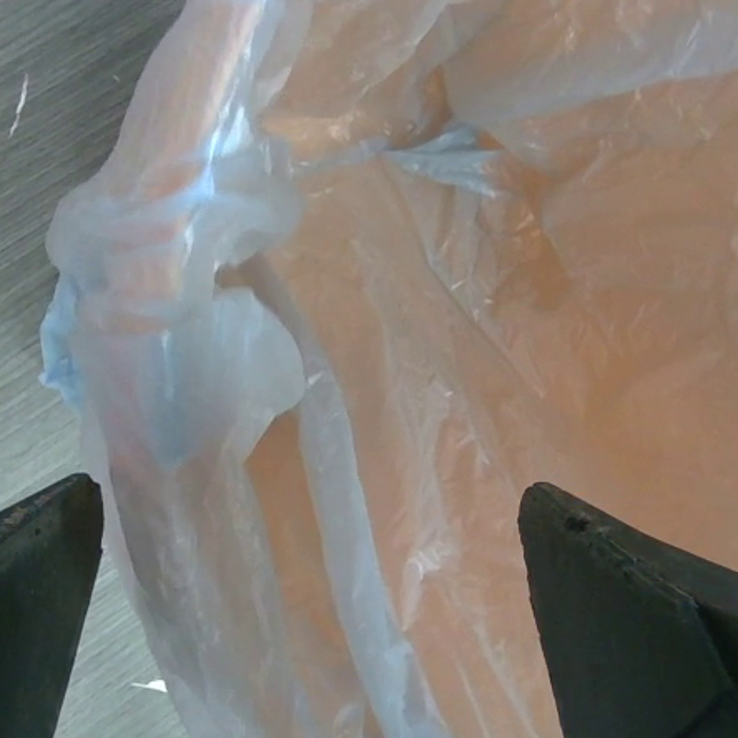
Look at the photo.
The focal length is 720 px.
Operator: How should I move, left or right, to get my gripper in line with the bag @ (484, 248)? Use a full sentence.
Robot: To center on the bag @ (484, 248), the arm must translate right.
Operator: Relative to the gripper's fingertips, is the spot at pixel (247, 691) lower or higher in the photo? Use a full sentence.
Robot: In the photo, the spot at pixel (247, 691) appears lower than the gripper's fingertips.
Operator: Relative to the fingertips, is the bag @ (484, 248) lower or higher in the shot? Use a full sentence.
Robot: The bag @ (484, 248) is higher in the shot.
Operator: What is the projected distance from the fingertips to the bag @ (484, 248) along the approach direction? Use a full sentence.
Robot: In the gripper's forward direction, the gap from the tips to the bag @ (484, 248) measures 0.212 m.
